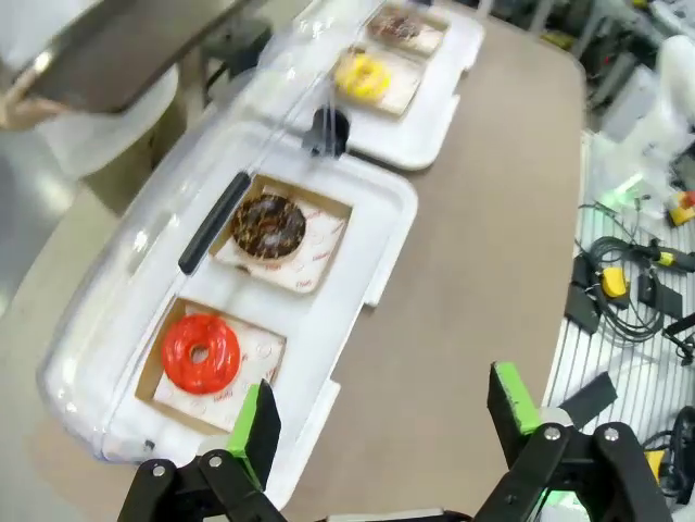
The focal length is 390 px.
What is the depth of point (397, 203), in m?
0.518
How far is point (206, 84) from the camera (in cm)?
158.1
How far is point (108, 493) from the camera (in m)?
0.358
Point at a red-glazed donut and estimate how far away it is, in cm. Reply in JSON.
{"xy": [201, 332], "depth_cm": 41.1}
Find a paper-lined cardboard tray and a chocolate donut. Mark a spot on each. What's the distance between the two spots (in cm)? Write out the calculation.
Paper-lined cardboard tray: pixel (300, 272), depth ≈ 47.9 cm
Chocolate donut: pixel (268, 225), depth ≈ 47.0 cm
Gap across the image ≈ 6.8 cm
Depth gap = 47.9 − 47.0 = 0.9 cm
Total distance = √(gap across the image² + depth gap²) = √(6.8² + 0.9²) = 6.9 cm
